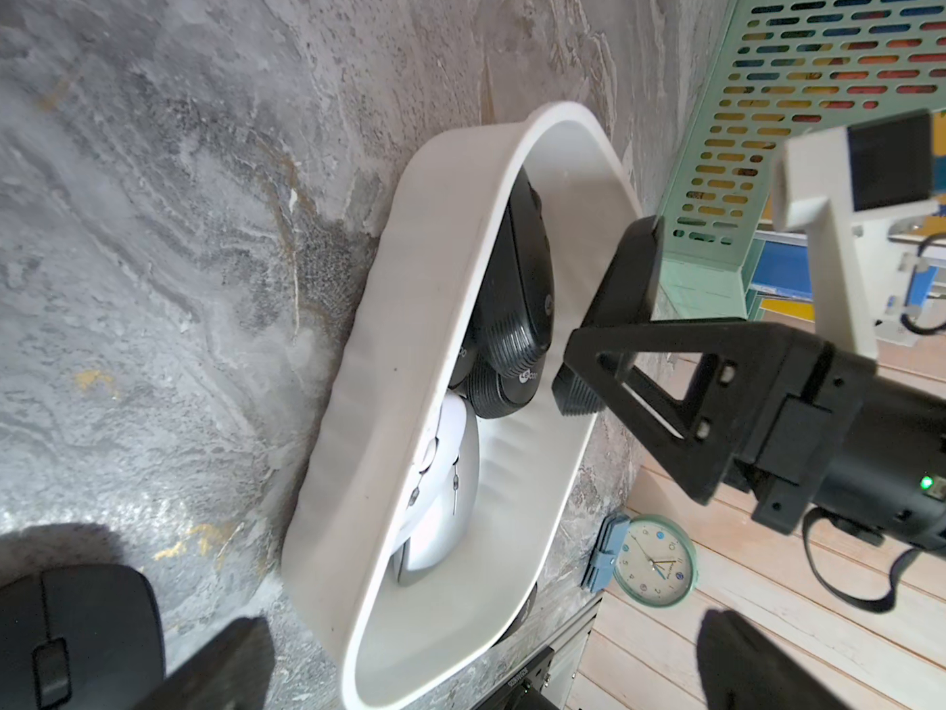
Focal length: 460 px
State the position of the black mouse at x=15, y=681 relative to the fingertips of the gripper as x, y, z values in mm, with the camera axes being x right, y up, z backward. Answer: [-129, -30, -30]
